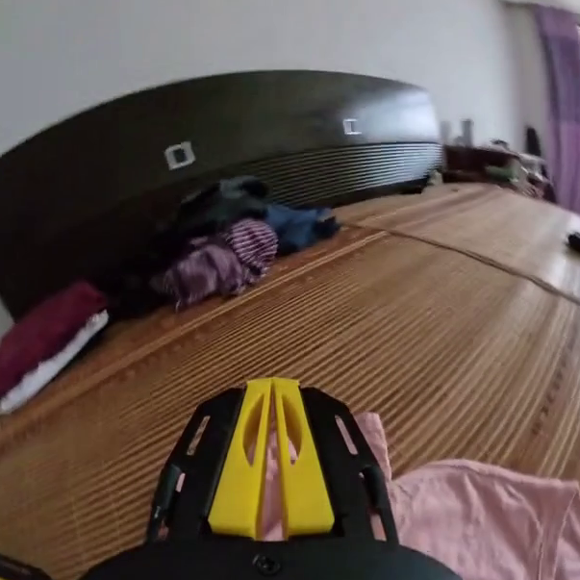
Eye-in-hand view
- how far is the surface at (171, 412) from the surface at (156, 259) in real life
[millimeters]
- 693mm.
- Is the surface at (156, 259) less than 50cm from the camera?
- No.
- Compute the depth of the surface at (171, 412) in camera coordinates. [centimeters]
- 40cm.
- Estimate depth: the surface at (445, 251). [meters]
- 0.76m.
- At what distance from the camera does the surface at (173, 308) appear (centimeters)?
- 75cm.
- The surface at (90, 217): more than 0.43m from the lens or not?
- Yes.
